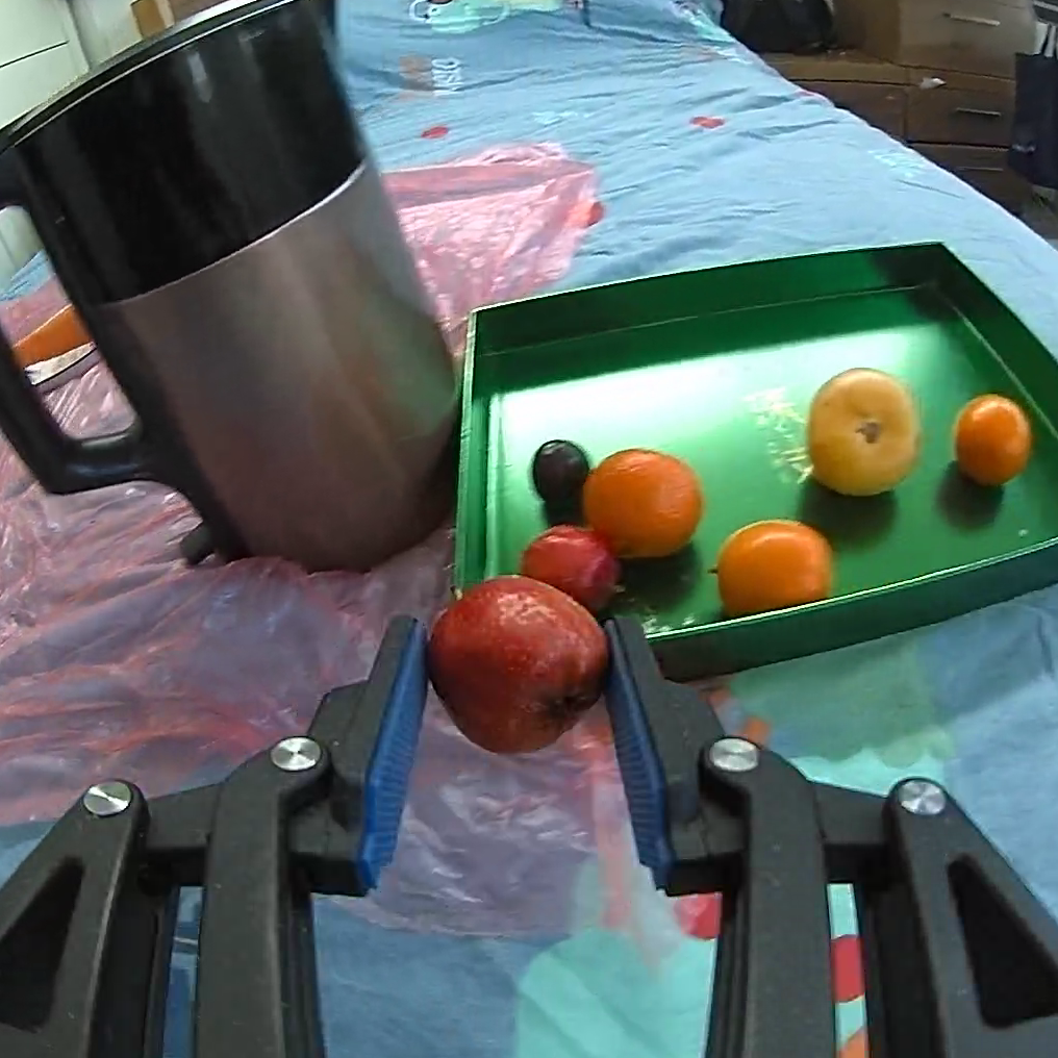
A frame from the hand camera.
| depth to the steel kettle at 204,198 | 17.3 cm |
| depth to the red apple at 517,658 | 10.6 cm |
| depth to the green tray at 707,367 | 32.6 cm |
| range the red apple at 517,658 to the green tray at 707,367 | 25.7 cm |
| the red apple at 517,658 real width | 3.1 cm |
